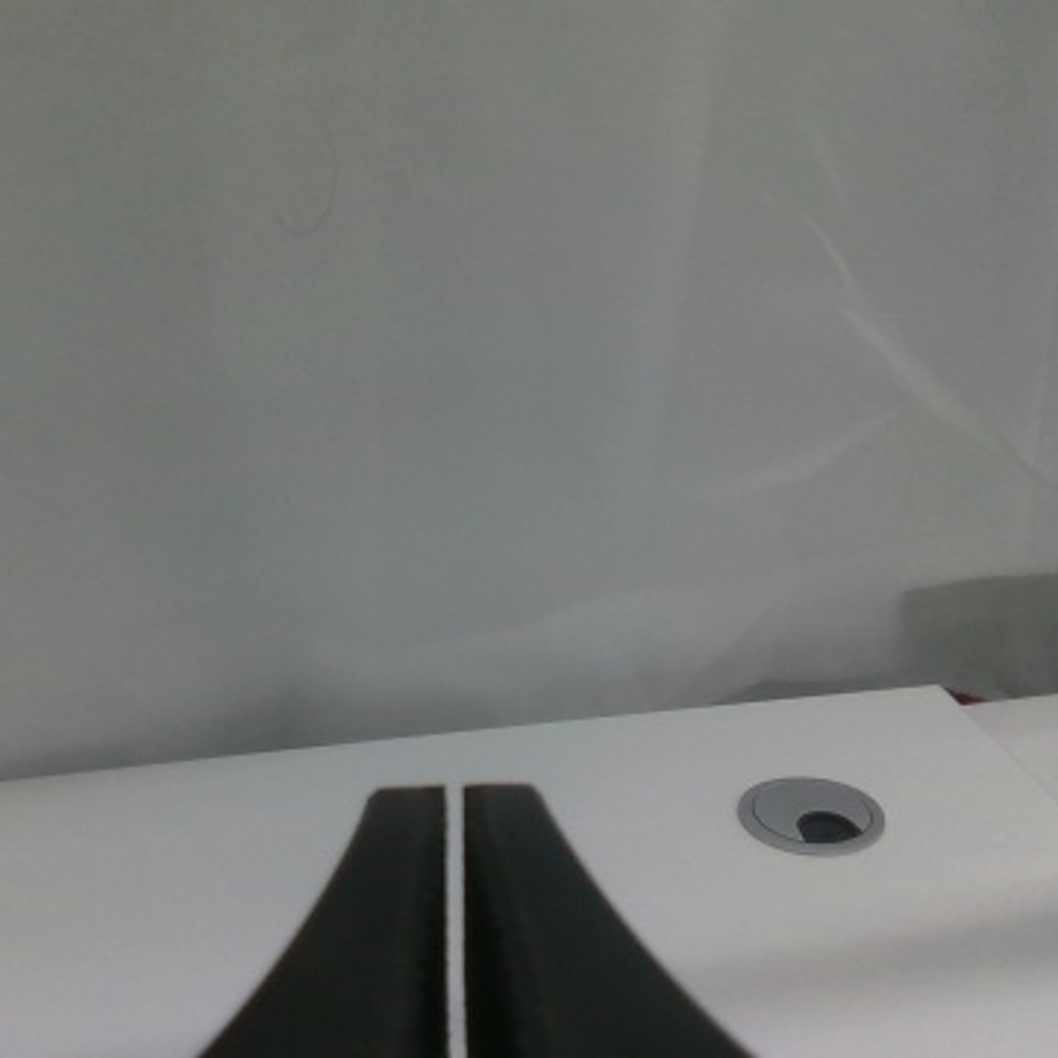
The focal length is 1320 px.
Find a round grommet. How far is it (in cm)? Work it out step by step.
Location: (812, 818)
Edge pixels: (739, 815), (883, 815)
Span in the image = 883 - 739 = 144 px
Real span ≈ 5.6 cm
Depth = focal length × real span / span in the image = 1320 × 5.6 / 144 = 51.3 cm
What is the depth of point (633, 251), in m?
0.591
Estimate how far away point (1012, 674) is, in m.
0.711
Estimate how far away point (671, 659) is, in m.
0.667
